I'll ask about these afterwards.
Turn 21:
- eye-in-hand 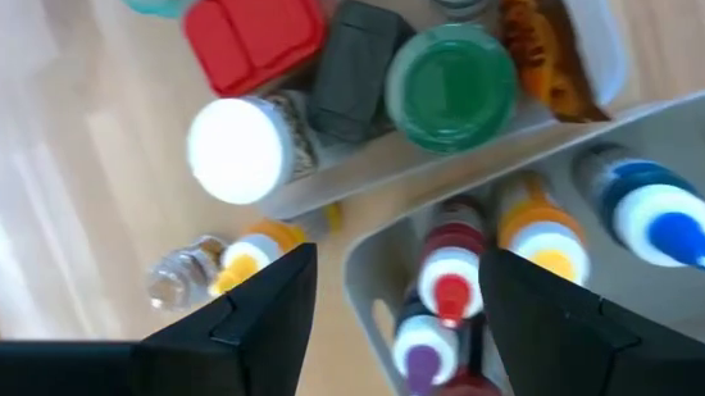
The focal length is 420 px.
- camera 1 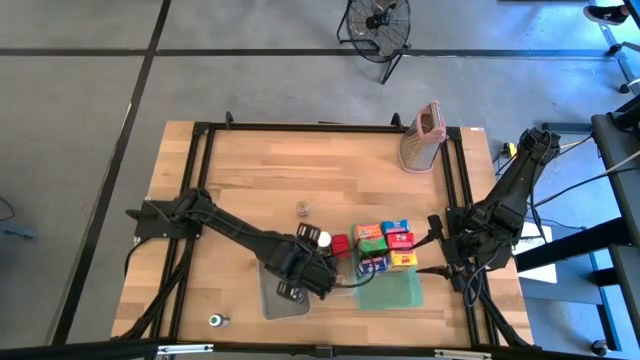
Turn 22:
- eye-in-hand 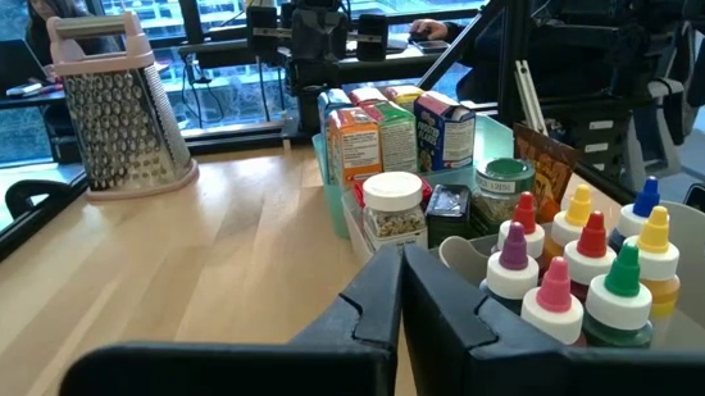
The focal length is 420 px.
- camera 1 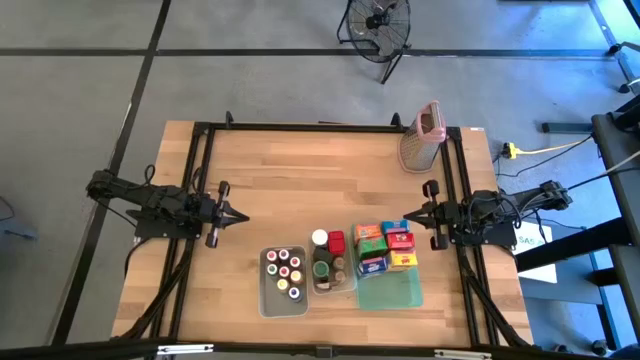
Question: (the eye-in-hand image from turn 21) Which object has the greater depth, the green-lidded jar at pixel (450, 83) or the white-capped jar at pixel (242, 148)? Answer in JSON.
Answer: {"value": "white-capped jar"}

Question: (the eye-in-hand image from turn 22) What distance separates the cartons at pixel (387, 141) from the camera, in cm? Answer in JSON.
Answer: {"value_cm": 42.2}

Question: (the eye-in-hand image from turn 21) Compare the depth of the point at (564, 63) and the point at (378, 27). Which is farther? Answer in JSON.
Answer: {"value": "point at (378, 27)"}

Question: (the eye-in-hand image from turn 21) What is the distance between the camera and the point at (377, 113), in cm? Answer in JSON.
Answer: {"value_cm": 18.1}

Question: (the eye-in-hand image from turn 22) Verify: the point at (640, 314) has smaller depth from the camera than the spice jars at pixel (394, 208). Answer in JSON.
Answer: {"value": true}

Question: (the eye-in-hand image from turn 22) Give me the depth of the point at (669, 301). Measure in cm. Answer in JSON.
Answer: {"value_cm": 23.4}

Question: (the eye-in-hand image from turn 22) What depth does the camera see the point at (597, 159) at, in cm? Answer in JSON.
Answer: {"value_cm": 81.6}

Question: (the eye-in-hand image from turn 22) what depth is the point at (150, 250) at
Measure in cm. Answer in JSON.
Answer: {"value_cm": 47.1}

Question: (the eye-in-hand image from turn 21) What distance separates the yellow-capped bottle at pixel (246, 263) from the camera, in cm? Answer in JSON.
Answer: {"value_cm": 19.5}

